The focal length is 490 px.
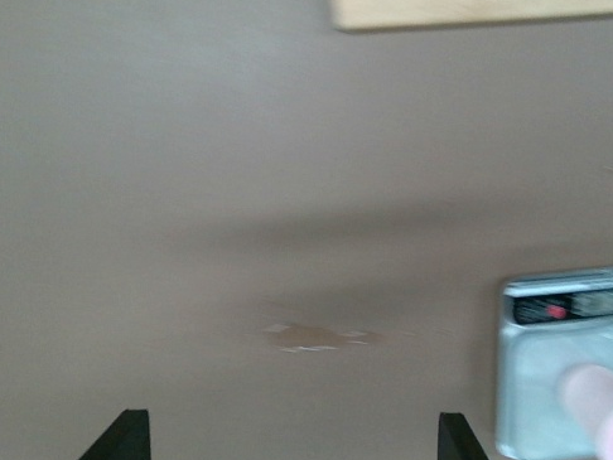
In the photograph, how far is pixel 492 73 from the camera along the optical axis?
0.436 meters

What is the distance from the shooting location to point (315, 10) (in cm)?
41.8

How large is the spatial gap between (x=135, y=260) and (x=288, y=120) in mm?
190

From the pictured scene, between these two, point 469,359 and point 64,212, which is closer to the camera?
point 64,212

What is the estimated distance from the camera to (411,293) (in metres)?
0.479

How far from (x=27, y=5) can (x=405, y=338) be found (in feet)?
1.464

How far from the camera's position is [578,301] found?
46.6 centimetres

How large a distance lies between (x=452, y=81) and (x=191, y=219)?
0.879 feet

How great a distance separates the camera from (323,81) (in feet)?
1.415

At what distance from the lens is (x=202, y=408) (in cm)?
49.4

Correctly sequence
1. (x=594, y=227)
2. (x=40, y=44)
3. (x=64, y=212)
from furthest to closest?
(x=594, y=227)
(x=64, y=212)
(x=40, y=44)

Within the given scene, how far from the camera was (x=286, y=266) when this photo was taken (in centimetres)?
46.7

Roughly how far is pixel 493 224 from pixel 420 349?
14.5 centimetres

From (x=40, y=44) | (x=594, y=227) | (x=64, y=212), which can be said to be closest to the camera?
(x=40, y=44)

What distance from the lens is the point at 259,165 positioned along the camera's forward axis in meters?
0.445

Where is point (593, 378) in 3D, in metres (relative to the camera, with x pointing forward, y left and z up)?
(0.436, -0.266, -0.138)

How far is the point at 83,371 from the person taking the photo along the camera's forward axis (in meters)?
0.479

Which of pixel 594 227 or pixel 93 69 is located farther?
pixel 594 227

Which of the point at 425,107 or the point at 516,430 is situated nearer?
the point at 425,107

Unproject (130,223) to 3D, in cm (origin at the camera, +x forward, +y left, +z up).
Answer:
(45.0, 15.9, 0.6)

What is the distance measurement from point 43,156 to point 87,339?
0.570 feet

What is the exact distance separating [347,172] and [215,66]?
0.147m

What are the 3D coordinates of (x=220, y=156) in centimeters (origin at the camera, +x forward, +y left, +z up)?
(44.1, 7.7, 6.5)
